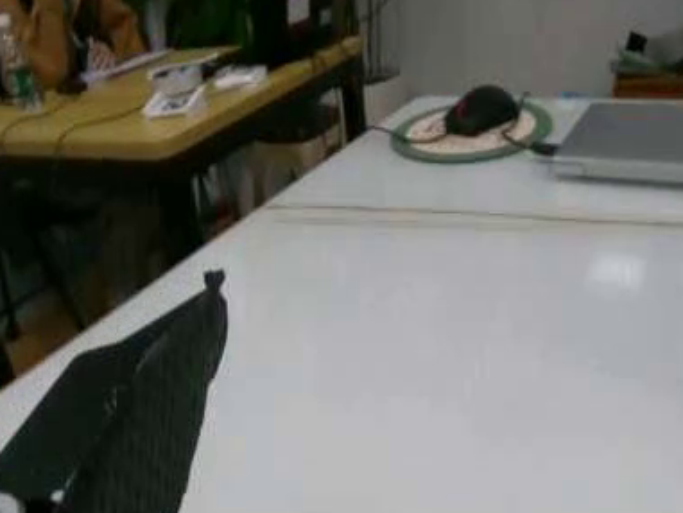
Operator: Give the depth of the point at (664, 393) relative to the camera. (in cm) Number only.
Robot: 33.9
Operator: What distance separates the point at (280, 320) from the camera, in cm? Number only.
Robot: 49.6
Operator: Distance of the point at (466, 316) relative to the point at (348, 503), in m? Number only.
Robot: 0.166
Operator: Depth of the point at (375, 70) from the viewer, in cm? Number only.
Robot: 267.8
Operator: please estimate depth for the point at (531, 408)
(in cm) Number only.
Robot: 35.7
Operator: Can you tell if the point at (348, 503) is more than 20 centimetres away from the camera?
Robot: Yes
